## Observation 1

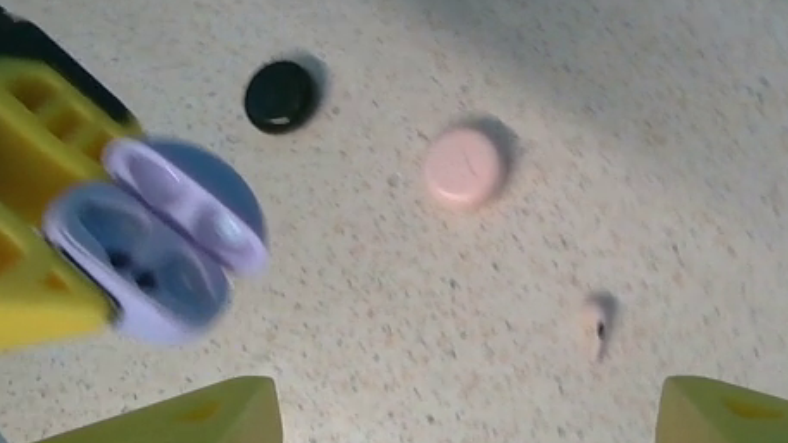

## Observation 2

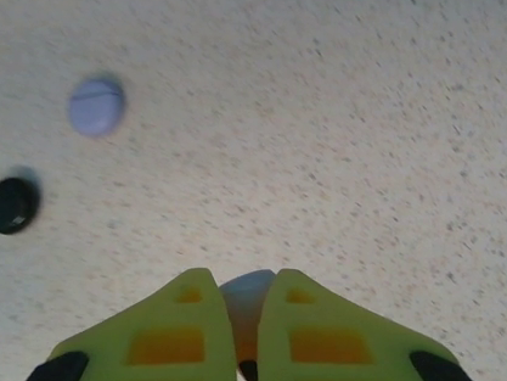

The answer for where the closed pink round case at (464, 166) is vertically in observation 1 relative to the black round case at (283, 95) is down.
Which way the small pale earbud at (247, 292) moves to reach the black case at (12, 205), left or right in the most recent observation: left.
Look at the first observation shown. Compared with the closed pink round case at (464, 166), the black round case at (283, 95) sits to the left in the photo.
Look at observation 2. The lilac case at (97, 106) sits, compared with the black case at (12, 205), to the right in the photo.
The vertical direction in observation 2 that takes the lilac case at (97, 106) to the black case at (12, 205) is down.
